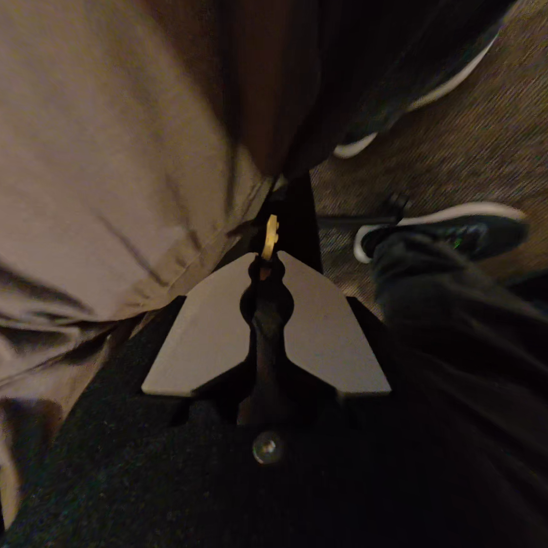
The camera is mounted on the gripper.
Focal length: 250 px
Measured in 3D, the distance from the carpeted floor near x=454, y=142 to the surface at x=528, y=104 is 119 mm.
The additional distance from the camera to the carpeted floor near x=454, y=142, beyond the surface at x=219, y=96, is 434 mm.
The distance between the lens and the surface at x=456, y=324 is 260 mm.
